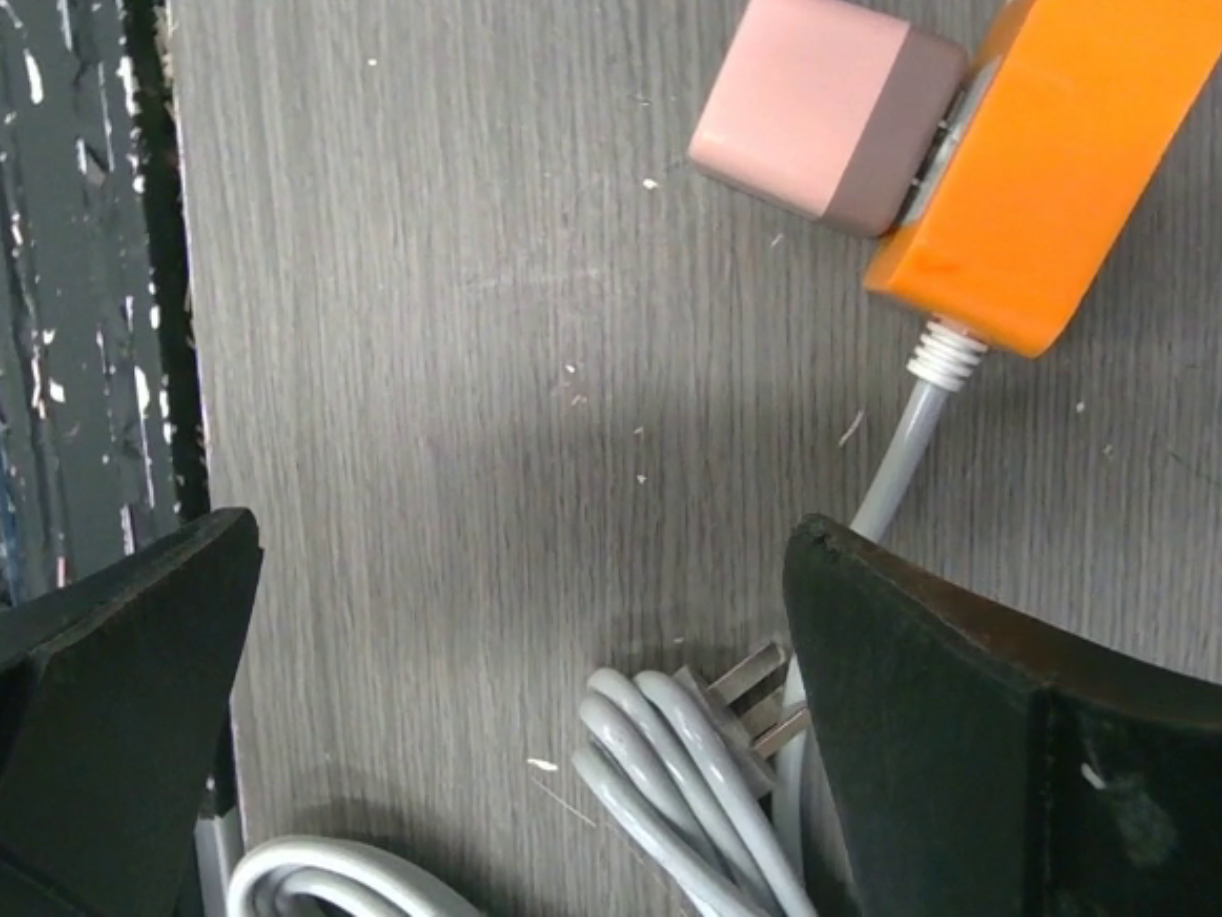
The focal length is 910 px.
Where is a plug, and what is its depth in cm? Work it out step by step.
Pixel: (825, 104)
Edge pixels: (724, 63), (926, 148)
Size in pixels = sqrt((926 - 724)^2 + (148 - 63)^2) = 219 px
Physical size: about 4.4 cm
Distance from the camera = focal length * physical size / size in pixels = 910 * 4.4 / 219 = 18.3 cm
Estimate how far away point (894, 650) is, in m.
0.103
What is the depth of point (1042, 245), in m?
0.160
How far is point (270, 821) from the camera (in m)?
0.277
